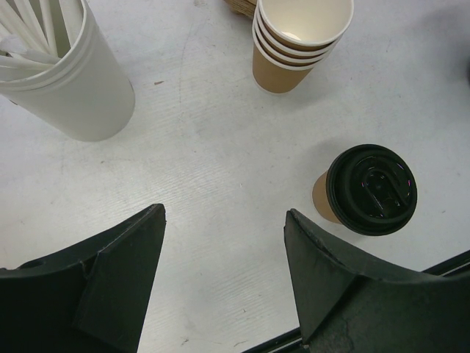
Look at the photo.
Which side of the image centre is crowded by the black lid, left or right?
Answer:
right
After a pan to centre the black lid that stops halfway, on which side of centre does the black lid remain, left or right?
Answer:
right
